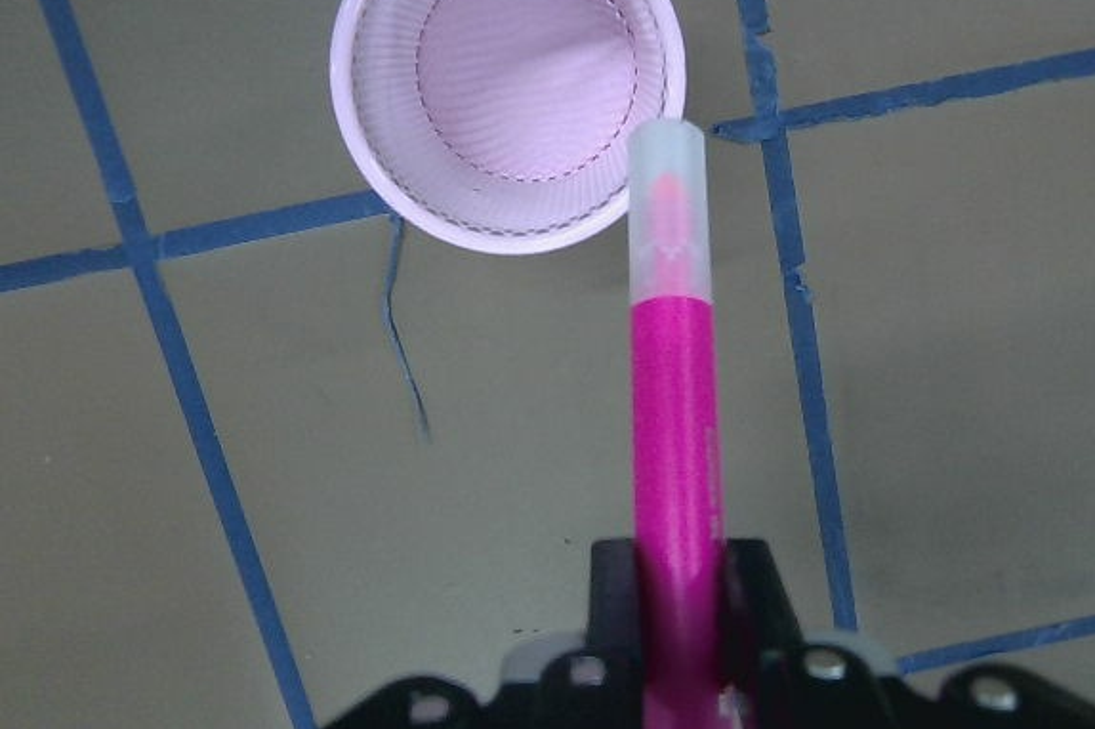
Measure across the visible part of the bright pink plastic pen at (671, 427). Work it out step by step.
Physical size ≈ 1.5 cm
Edge pixels: (633, 429), (718, 426)
Size in pixels = √((718 - 633)² + (429 - 426)²) = 85 px
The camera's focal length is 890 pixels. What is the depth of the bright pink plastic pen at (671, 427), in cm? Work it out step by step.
Distance from the camera = focal length × physical size / size in pixels = 890 × 1.5 / 85 = 15.7 cm
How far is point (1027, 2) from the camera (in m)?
0.32
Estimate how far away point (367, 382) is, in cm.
34.6
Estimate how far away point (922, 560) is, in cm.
37.7
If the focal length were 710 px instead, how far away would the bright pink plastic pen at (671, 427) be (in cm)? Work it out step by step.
Distance from the camera = focal length × physical size / size in pixels = 710 × 1.5 / 85 = 12.5 cm
